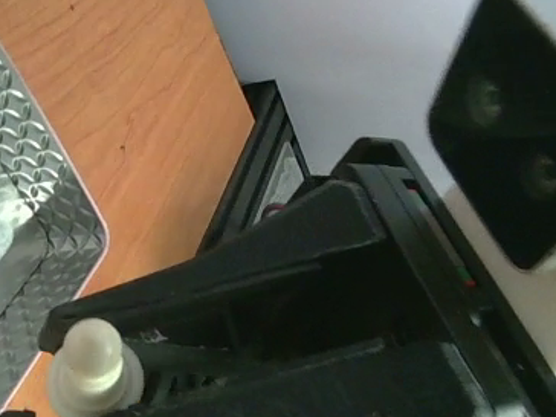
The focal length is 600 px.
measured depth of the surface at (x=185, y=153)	48.3 centimetres
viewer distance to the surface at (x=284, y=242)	13.5 centimetres
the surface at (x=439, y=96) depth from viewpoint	13.1 centimetres
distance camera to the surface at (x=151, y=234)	42.8 centimetres
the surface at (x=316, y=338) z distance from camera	16.1 centimetres
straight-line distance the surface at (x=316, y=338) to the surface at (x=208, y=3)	51.7 centimetres
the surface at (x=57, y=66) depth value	35.2 centimetres
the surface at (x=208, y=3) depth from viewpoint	61.1 centimetres
